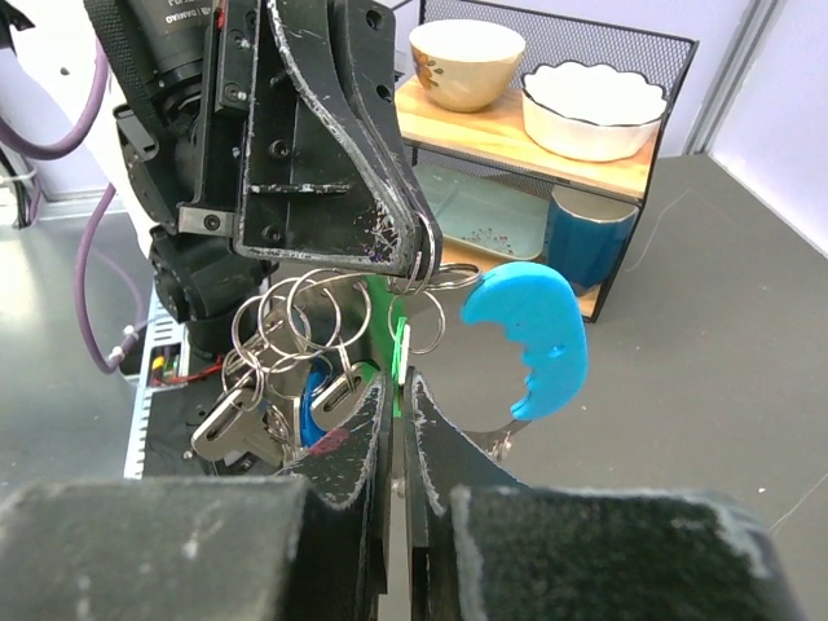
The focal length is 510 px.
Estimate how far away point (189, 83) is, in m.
0.240
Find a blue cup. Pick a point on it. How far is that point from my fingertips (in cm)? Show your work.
Where the fingertips would meet: at (401, 383), depth ≈ 14.9 cm
Blue cup: at (588, 225), depth ≈ 48.4 cm
Ahead = object depth − fingertip depth = 48.4 − 14.9 = 33.5 cm
Right of the fingertips ≈ 17.0 cm
Down from the fingertips ≈ -10.5 cm
Total distance = √(ahead² + right² + down²) = √(33.5² + 17.0² + (-10.5)²) = 39.0 cm
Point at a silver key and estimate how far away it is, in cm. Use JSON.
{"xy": [234, 427], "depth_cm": 15.7}
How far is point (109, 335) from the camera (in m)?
0.527
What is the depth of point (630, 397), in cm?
49.9
